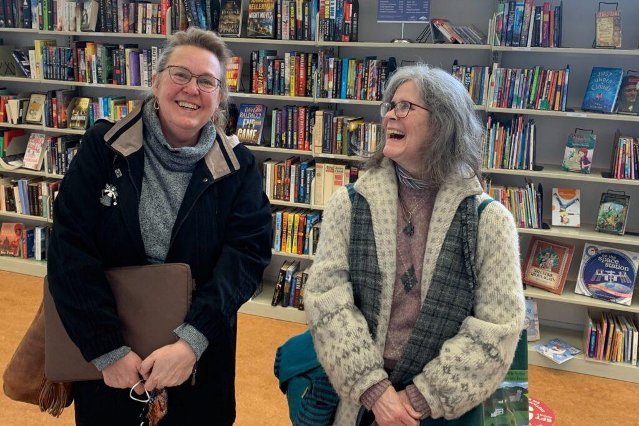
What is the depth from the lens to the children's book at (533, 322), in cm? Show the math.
Edge pixels: (530, 297), (533, 341)
Real size across the line of sight ≈ 26.6 cm
Size in pixels = sqrt((533 - 530)^2 + (341 - 297)^2) = 44 px
Focal length ≈ 560 px
Depth = focal length * real size / size in pixels = 560 * 26.6 / 44 = 338.5 cm
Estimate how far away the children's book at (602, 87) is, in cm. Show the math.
Edge pixels: (609, 67), (596, 112)
Real size across the line of sight ≈ 25.4 cm
Size in pixels = sqrt((609 - 596)^2 + (112 - 67)^2) = 47 px
Depth = focal length * real size / size in pixels = 560 * 25.4 / 47 = 302.6 cm
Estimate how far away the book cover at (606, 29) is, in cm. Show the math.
Edge pixels: (608, 10), (608, 48)
Real size across the line of sight ≈ 19.8 cm
Size in pixels = 48 - 10 = 38 px
Depth = focal length * real size / size in pixels = 560 * 19.8 / 38 = 291.8 cm
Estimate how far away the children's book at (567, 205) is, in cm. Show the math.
Edge pixels: (566, 188), (566, 227)
Real size across the line of sight ≈ 22.9 cm
Size in pixels = 227 - 188 = 39 px
Depth = focal length * real size / size in pixels = 560 * 22.9 / 39 = 328.8 cm
